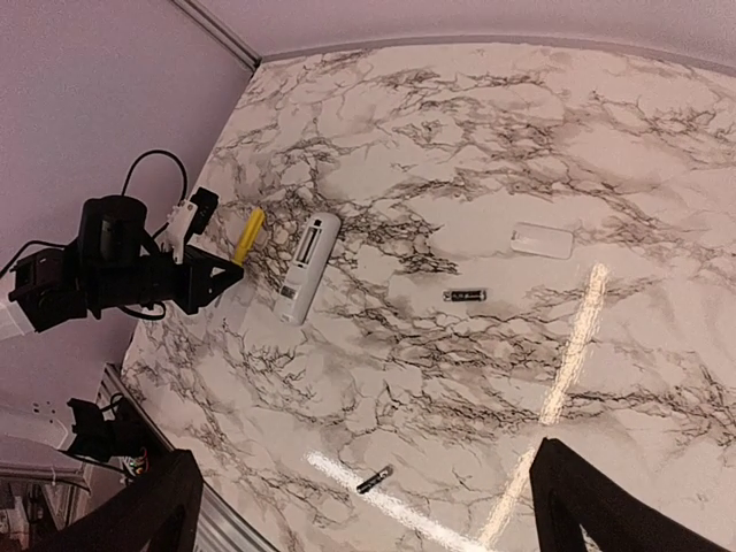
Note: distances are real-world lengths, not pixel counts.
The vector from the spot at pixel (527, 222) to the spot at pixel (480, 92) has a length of 189 mm.
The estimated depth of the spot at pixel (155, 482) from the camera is 71 mm.
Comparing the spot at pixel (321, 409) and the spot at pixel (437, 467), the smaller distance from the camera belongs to the spot at pixel (437, 467).
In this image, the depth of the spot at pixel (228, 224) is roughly 608 mm.
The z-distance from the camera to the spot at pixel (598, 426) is 280 mm.
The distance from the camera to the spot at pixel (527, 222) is 368 mm.
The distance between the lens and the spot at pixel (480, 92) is 441 mm.
